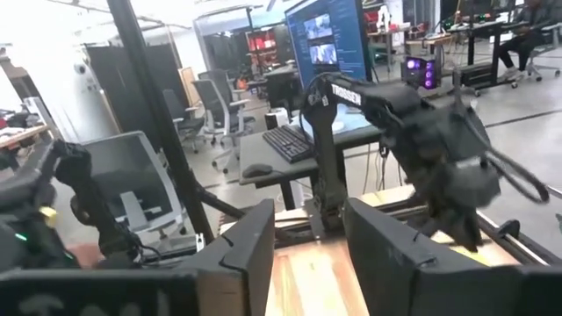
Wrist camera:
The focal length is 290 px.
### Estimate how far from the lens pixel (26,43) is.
3.51 meters

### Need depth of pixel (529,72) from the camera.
4.54 meters

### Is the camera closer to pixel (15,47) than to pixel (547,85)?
yes

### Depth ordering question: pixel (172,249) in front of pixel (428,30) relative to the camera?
yes

